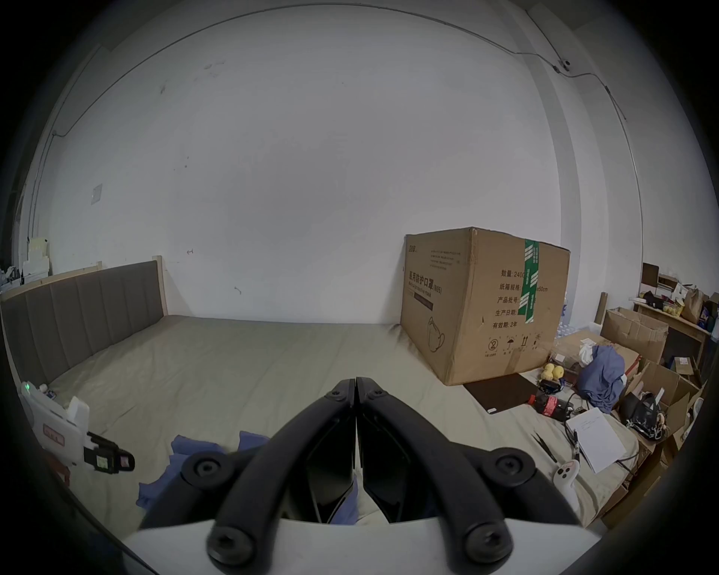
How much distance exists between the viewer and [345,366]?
0.708m

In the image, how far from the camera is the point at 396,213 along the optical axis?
1.078m

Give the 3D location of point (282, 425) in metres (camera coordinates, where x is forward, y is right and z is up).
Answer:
(0.414, -0.182, -0.324)

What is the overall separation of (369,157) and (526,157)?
1242 mm

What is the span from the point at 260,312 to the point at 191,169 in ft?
3.236

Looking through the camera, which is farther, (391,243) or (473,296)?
(391,243)

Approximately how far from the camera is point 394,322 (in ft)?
3.929

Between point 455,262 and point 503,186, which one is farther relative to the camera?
point 503,186

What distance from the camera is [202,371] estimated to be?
555 millimetres

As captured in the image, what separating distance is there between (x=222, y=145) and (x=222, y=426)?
4.417 feet

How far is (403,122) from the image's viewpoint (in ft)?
3.186

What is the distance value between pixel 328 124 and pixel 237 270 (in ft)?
3.104

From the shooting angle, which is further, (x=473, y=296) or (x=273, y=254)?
(x=273, y=254)

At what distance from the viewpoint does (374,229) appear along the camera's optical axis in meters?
1.084

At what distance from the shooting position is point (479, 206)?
1114mm

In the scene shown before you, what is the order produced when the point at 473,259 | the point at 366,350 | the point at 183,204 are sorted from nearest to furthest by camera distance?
the point at 473,259
the point at 366,350
the point at 183,204

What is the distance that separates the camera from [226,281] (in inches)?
41.14

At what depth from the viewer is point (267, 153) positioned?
0.933m

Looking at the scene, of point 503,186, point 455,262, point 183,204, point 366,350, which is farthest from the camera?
point 503,186

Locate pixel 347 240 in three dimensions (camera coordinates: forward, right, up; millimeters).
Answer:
(1080, -61, 246)

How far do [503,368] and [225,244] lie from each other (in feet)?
4.636

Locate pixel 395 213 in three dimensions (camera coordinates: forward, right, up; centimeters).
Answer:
(107.7, 19.1, 39.8)

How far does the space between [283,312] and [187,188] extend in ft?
3.182
